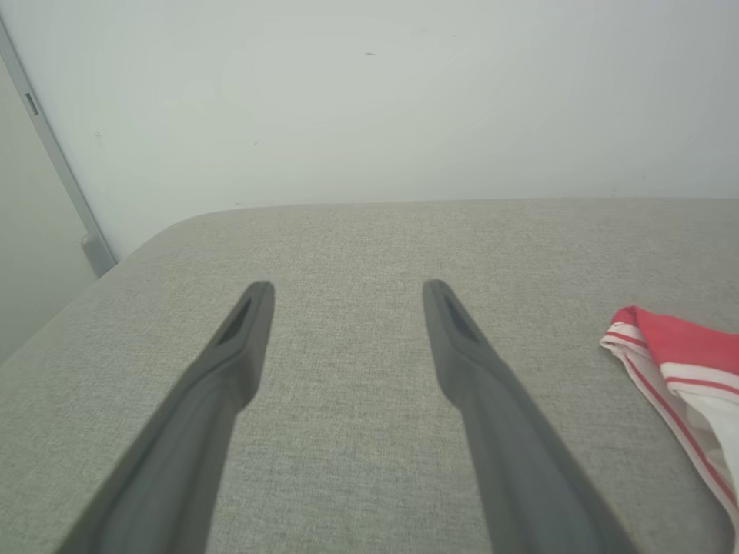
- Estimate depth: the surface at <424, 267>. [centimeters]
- 33.6 centimeters
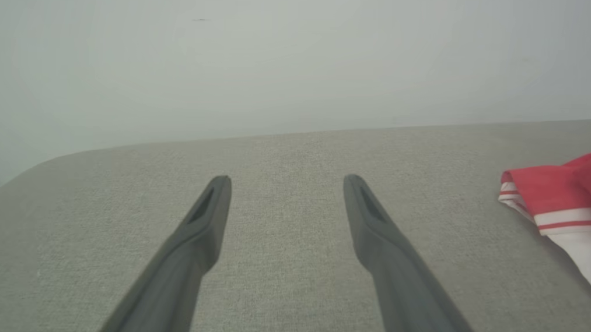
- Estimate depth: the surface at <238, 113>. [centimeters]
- 61.1 centimeters
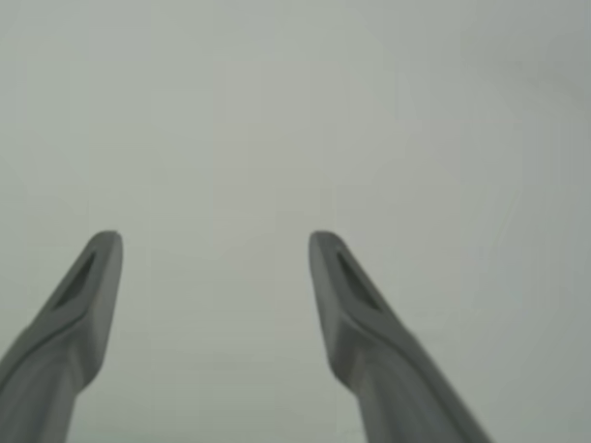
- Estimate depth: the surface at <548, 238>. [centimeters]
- 55.2 centimeters
